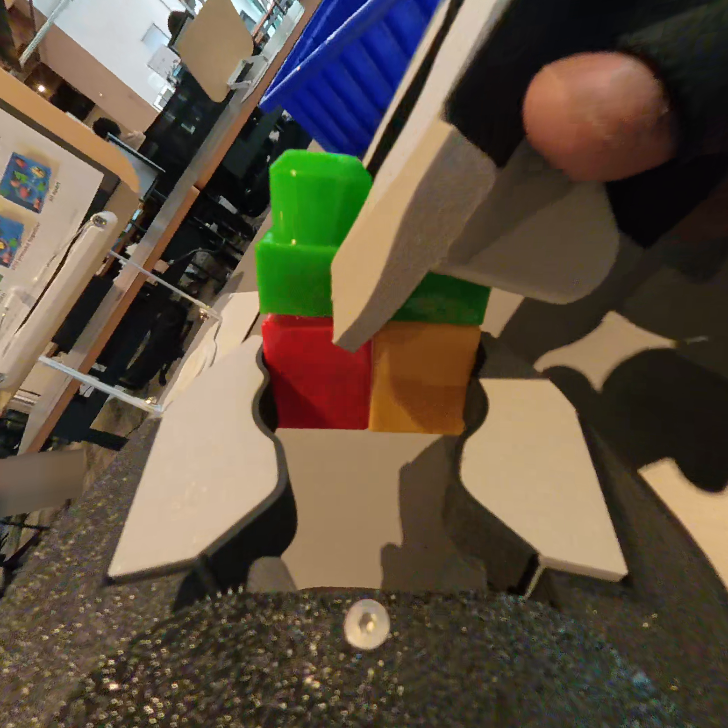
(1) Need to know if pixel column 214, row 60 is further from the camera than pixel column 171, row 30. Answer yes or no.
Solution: No.
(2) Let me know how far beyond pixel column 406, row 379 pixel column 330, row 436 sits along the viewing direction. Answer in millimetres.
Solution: 130 mm.
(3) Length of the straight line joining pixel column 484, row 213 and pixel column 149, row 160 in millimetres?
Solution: 2770 mm.
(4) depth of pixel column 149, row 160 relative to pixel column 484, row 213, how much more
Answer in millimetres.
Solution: 2173 mm.
